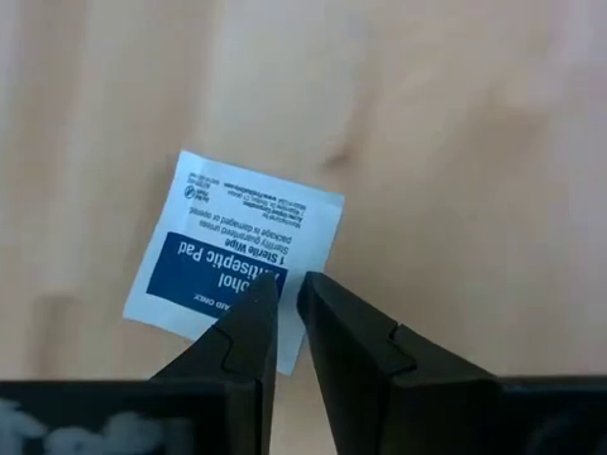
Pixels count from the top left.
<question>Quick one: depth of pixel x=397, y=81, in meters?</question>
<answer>0.095 meters</answer>
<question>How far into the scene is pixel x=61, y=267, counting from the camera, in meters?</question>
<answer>0.101 meters</answer>
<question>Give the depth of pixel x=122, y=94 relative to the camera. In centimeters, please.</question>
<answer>9.9 centimeters</answer>
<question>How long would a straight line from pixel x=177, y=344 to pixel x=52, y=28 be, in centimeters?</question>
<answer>8.9 centimeters</answer>
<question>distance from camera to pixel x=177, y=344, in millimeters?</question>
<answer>99 millimeters</answer>
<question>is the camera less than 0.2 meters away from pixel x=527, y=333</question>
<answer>yes</answer>
